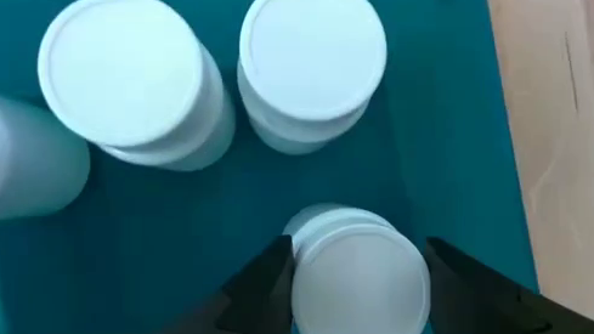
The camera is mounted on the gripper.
Between pixel (365, 330) and pixel (9, 205), the lens is nearest to pixel (365, 330).
The white pill bottle at (358, 298) lies at a distance from pixel (169, 71) of about 6.4 cm.
The front-to-back separation from pixel (169, 71) back to pixel (154, 287) is 6.7 cm.
Of the white pill bottle at (358, 298) and pixel (384, 136), the one in front from the camera's view is the white pill bottle at (358, 298).
